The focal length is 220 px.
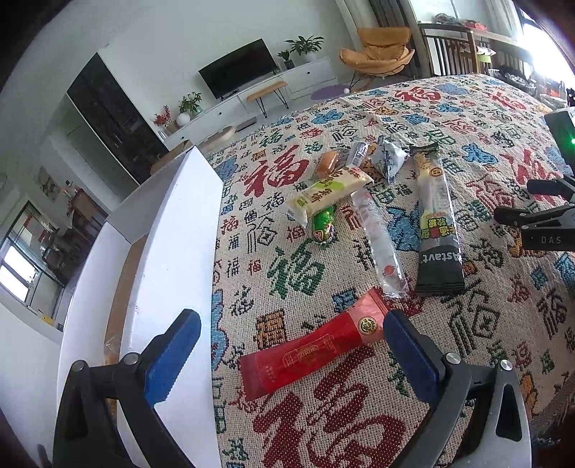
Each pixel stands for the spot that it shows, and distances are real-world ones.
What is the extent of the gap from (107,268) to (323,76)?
2787 mm

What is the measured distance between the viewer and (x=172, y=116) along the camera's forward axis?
2241 mm

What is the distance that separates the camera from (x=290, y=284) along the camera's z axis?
8.65 inches

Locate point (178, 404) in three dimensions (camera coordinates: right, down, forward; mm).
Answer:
(-93, 129, 131)

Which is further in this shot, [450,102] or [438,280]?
[450,102]

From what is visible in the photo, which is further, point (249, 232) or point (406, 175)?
point (249, 232)

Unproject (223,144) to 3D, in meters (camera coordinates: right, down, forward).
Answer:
(-0.764, -1.169, 2.228)

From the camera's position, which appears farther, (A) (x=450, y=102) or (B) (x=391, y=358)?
(A) (x=450, y=102)

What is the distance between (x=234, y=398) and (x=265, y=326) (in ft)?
0.259

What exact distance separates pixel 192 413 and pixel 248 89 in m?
2.813

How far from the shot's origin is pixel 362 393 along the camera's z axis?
0.135 metres

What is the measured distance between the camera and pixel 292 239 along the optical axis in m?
0.253

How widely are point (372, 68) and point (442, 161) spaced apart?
5.809 ft

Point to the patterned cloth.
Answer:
(485,324)

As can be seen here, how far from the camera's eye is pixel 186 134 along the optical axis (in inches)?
92.95

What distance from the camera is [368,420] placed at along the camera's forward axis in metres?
0.119

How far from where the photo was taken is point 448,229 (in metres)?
0.162

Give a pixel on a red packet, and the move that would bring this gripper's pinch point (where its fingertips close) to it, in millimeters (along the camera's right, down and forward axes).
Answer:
(309,354), offset (14, 44, 19)

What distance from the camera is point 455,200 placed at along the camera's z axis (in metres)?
0.192
